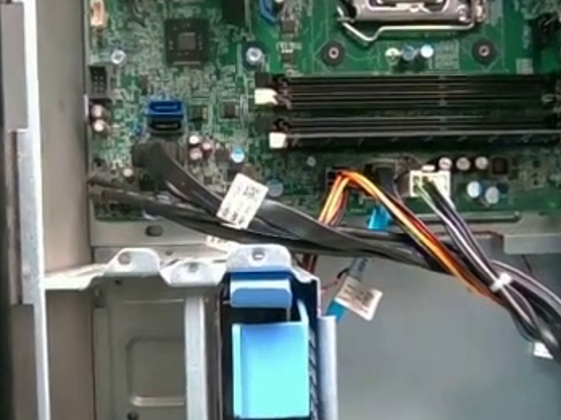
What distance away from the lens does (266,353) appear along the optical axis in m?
0.173

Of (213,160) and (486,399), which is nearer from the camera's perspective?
(213,160)

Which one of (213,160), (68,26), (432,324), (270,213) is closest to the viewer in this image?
(270,213)

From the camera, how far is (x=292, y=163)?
31.4cm

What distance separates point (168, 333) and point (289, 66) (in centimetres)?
14.7

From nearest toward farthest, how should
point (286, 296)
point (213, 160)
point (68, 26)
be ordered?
1. point (286, 296)
2. point (68, 26)
3. point (213, 160)

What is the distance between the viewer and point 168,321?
0.322 metres

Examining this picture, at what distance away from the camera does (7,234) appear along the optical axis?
0.155 m

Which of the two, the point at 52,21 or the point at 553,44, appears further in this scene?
the point at 553,44

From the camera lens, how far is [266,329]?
0.567 ft

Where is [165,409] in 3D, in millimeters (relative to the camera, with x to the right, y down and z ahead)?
(-59, 103, 320)

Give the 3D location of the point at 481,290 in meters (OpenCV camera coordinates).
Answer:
(0.084, 0.034, 0.266)

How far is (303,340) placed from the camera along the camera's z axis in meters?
0.174

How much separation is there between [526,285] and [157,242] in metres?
0.174

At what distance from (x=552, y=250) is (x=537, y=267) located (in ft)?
0.038

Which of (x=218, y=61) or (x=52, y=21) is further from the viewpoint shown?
(x=218, y=61)

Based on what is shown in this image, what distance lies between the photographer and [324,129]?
302 mm

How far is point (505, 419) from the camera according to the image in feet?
1.110

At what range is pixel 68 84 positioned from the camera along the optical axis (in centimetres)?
28.3

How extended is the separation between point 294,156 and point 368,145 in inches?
1.42

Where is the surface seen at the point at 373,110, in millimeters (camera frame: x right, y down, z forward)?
(44, -48, 311)

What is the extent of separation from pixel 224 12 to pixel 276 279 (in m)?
0.147

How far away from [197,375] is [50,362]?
97mm
